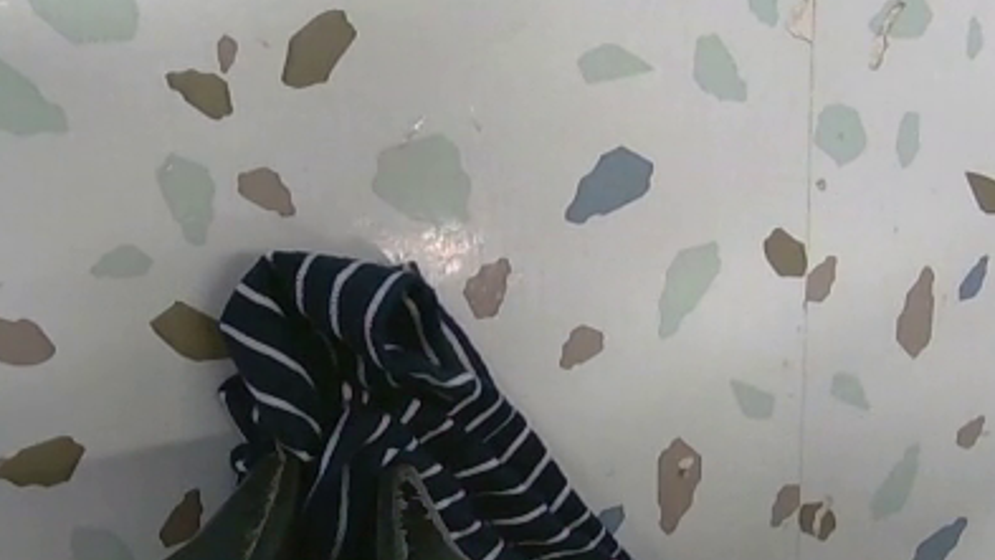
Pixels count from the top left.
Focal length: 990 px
Along the gripper's pointing direction, the underwear near [416, 401] lies ahead of the fingertips by 1.3 cm.
